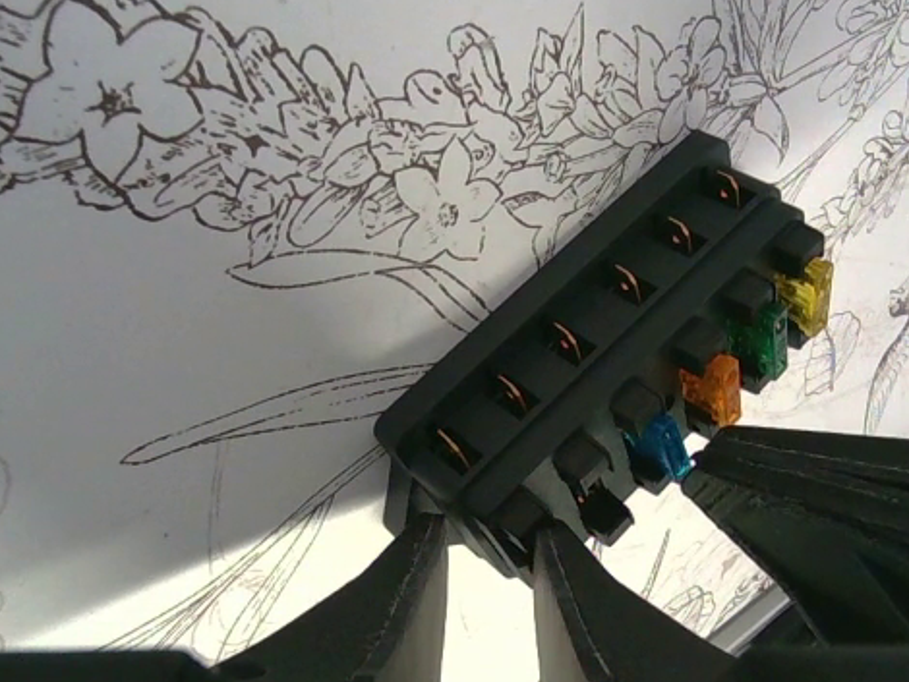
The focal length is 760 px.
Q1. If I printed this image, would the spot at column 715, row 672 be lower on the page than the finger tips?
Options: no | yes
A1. yes

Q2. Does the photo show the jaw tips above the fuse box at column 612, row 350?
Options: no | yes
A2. no

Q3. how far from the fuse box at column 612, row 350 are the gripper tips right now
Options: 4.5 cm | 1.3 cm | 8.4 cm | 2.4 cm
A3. 4.5 cm

